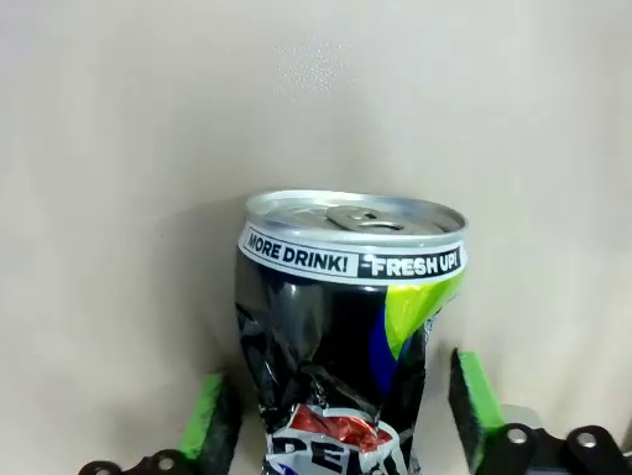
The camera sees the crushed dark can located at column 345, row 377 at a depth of 0.097 meters.
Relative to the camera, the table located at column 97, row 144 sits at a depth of 0.124 meters.
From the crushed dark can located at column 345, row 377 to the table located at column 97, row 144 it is 0.099 meters.
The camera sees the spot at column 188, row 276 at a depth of 0.138 meters.
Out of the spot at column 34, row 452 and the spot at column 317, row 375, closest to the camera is the spot at column 317, row 375.
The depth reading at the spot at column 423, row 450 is 0.165 meters.
